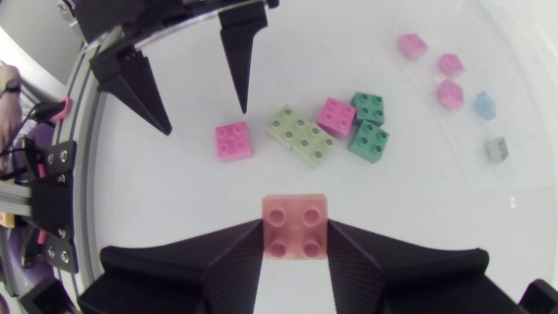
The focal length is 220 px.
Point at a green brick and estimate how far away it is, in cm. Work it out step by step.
Pixel: (367, 147)
Edge pixels: (356, 134), (384, 150)
Size in the image = √((384 - 356)² + (150 - 134)²) = 32 px
Actual size ≈ 3.1 cm
Distance = focal length · actual size / size in the image = 220 · 3.1 / 32 = 21.3 cm
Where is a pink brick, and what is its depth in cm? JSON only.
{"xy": [294, 213], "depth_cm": 9.8}
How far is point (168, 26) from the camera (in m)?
0.112
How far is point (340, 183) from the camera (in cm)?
22.0
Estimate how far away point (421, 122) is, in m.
0.243
